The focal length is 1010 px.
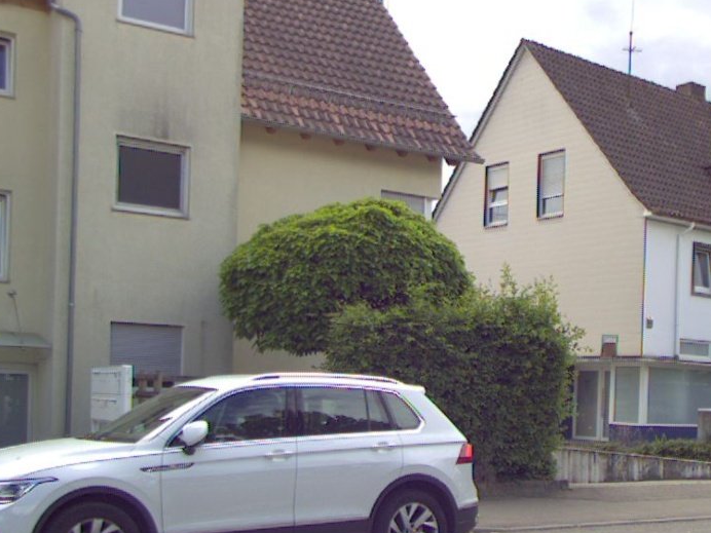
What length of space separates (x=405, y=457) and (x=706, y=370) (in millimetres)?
21653

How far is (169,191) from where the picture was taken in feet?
54.7

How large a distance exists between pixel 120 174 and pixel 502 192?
17.4 metres

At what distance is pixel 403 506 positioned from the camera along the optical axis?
8399 mm

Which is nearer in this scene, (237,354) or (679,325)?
(237,354)

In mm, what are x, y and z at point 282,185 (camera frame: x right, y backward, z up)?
(-1282, -18582, 1372)

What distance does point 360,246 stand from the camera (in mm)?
14256

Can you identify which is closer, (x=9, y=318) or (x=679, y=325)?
(x=9, y=318)

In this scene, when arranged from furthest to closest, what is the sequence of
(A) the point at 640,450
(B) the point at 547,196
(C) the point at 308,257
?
(B) the point at 547,196 → (A) the point at 640,450 → (C) the point at 308,257

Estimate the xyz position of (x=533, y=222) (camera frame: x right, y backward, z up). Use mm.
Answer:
(5396, -30541, 1279)

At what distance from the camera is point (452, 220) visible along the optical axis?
3372 cm

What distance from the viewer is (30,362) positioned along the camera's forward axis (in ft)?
53.6

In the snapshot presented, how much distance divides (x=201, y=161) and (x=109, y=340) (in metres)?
3.15

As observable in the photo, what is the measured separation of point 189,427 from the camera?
7523mm

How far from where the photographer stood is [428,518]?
852 cm

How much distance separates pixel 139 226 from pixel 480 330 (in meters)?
5.65

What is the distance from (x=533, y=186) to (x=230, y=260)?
702 inches

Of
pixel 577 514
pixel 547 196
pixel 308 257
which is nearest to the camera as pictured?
pixel 577 514

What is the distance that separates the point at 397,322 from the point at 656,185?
55.4ft

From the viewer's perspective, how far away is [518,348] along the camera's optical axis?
14.5m

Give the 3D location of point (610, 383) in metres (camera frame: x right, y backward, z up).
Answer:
(6.95, -26.95, -3.02)

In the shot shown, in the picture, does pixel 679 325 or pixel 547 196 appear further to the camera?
pixel 547 196

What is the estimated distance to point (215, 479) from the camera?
300 inches
